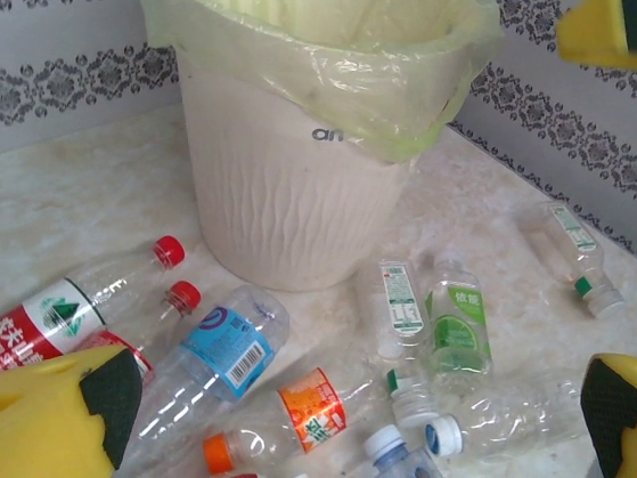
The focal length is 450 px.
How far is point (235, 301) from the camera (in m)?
0.398
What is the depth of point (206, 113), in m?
0.352
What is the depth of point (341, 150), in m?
0.340
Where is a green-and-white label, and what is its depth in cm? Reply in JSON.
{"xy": [581, 237], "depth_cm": 57.4}
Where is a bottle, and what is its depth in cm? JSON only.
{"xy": [43, 329], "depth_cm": 35.6}
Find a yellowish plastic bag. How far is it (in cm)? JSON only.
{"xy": [337, 22], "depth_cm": 52.6}
